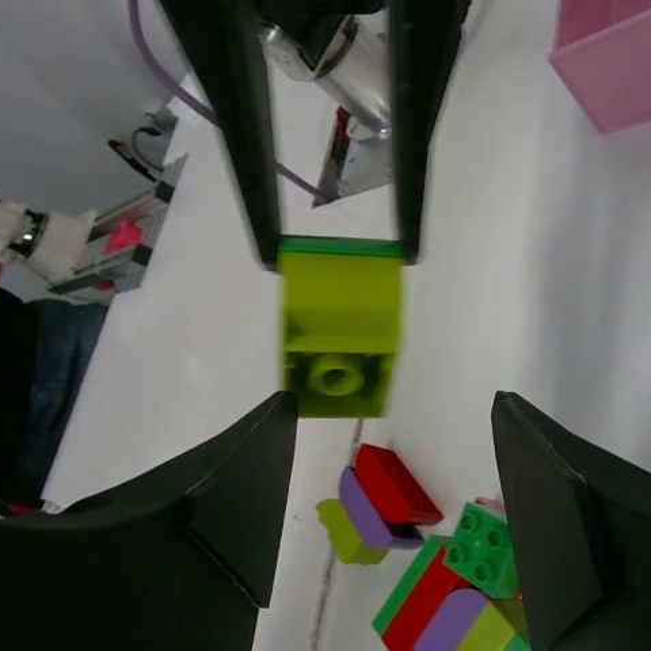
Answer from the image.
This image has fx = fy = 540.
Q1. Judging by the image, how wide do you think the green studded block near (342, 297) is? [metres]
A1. 0.03 m

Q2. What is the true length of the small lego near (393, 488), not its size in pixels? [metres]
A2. 0.06 m

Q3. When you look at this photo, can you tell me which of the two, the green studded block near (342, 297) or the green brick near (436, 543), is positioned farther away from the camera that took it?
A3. The green brick

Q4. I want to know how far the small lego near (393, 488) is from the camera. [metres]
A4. 0.32 m

